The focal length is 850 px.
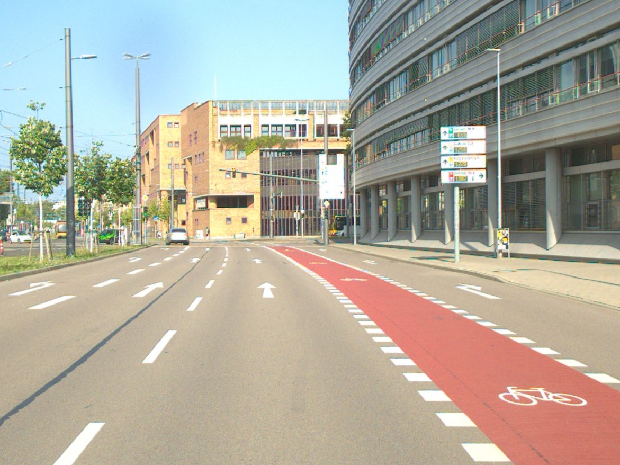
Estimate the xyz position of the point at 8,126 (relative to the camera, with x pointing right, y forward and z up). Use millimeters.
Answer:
(-13115, 36887, 4390)

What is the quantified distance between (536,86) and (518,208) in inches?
253

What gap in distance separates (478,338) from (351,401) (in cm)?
478

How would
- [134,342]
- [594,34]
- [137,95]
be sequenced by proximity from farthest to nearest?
[137,95] → [594,34] → [134,342]

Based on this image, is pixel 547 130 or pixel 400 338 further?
pixel 547 130

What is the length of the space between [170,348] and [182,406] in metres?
3.29

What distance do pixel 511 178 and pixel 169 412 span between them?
1370 inches

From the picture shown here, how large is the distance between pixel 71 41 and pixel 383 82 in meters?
25.4

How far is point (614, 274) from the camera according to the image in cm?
2409

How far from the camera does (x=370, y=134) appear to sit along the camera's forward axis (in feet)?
206

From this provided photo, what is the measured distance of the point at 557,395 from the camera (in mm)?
7895

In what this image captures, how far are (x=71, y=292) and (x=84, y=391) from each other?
1180cm

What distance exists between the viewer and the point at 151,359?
32.1 feet

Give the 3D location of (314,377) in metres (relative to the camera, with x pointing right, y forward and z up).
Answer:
(0.04, 8.67, -1.40)

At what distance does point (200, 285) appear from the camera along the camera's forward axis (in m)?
21.7

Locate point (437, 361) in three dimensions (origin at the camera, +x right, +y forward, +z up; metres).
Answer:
(1.45, 9.77, -1.40)

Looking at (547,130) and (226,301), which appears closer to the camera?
(226,301)

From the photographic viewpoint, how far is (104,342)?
1119 centimetres

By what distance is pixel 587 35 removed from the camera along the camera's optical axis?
31135mm

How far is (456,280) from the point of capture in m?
24.1

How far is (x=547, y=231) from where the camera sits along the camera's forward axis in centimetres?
3495

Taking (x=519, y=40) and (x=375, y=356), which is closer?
(x=375, y=356)

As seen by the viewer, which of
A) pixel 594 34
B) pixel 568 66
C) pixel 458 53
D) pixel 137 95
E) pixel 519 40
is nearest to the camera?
pixel 594 34
